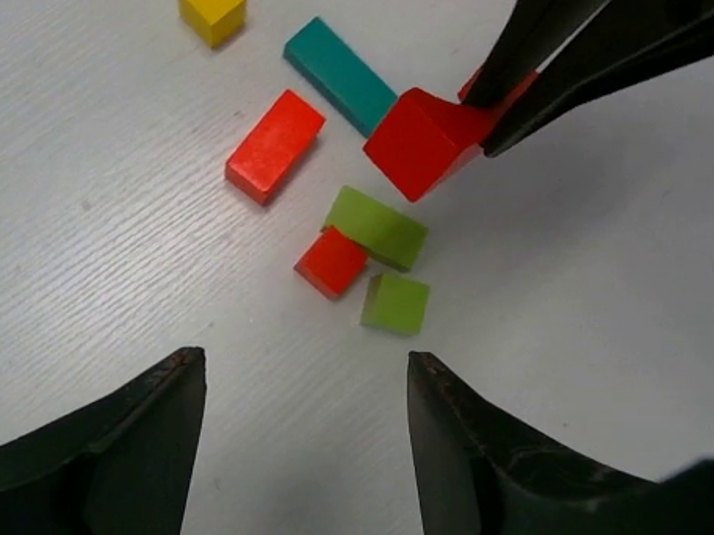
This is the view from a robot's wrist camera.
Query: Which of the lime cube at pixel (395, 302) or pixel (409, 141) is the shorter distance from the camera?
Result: pixel (409, 141)
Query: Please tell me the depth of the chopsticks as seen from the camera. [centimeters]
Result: Not in the image.
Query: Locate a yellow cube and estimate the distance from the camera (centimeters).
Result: (213, 2), 30.1 cm
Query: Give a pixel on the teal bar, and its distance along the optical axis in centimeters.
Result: (340, 74), 32.4 cm
